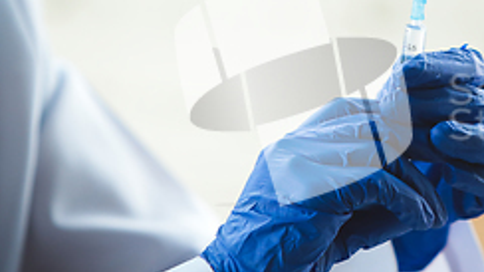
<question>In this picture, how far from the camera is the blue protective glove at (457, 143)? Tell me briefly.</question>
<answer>Looks like 85.6 cm.</answer>
